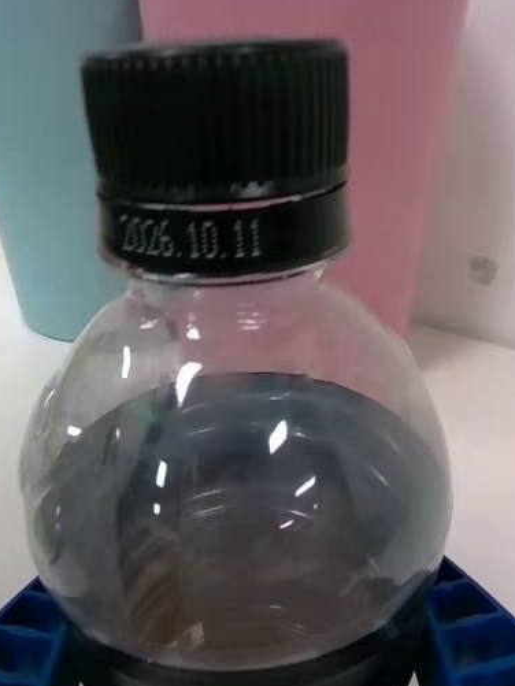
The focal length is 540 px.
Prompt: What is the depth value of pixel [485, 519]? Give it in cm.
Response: Around 23.5 centimeters

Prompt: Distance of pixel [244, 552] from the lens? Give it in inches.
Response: Around 3.0 inches

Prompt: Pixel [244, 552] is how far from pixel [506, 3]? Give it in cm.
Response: Around 34.4 centimeters

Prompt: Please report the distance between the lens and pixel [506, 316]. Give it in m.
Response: Around 0.374 meters

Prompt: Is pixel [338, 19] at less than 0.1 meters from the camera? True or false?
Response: False

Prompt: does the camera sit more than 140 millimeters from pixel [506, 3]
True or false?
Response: True

